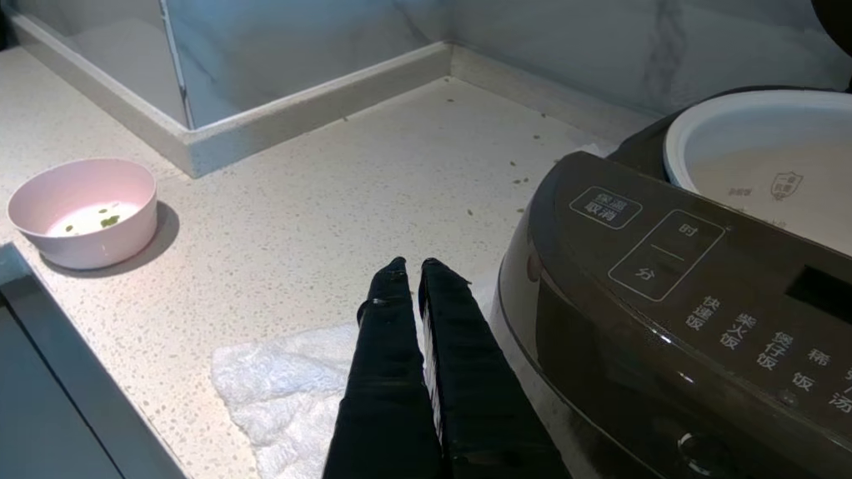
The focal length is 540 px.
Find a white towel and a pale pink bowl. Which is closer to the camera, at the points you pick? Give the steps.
White towel: pixel (278, 391), depth ≈ 35.1 cm
Pale pink bowl: pixel (83, 209), depth ≈ 49.7 cm
Comparison: 35.1 < 49.7
Answer: white towel
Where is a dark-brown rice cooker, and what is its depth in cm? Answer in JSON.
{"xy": [719, 333], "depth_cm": 15.2}
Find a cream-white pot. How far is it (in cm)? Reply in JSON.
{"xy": [786, 142], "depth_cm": 34.2}
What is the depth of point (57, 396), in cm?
61.2
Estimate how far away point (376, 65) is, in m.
0.665
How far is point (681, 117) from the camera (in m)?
0.300
